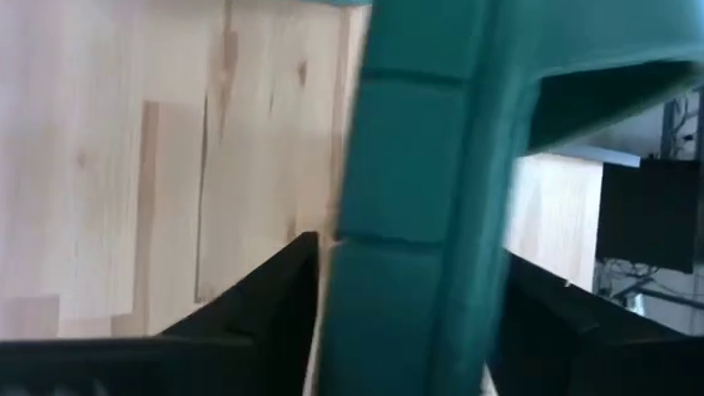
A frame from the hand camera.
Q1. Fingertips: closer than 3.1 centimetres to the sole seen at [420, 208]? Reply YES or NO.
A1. NO

